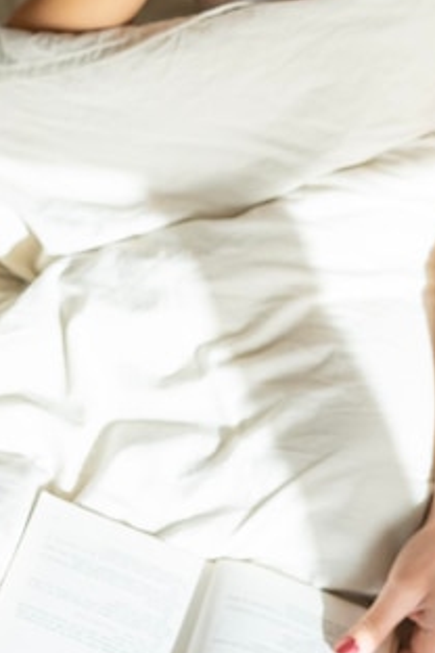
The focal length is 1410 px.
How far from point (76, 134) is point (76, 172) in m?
0.03

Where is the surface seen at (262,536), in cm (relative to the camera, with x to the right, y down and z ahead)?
(3, 16, 107)

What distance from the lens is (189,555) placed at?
42.2 inches

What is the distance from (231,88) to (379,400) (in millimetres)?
276

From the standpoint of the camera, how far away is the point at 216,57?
3.66ft

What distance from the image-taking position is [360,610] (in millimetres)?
1067

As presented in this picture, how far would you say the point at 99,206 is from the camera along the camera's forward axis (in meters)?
1.17

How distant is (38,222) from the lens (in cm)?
116

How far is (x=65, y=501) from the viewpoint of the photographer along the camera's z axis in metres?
1.08

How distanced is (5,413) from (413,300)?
35 centimetres

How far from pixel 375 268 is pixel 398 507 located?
0.67ft

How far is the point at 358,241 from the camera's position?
1179mm

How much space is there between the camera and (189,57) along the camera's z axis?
3.65 feet

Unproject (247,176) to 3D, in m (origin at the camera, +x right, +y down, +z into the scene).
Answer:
(0.03, -0.13, 1.18)

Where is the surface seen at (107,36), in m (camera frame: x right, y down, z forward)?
(-0.09, -0.23, 1.11)

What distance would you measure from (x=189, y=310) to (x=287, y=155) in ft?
0.52

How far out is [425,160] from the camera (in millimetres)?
1204

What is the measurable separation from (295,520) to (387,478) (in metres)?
0.08
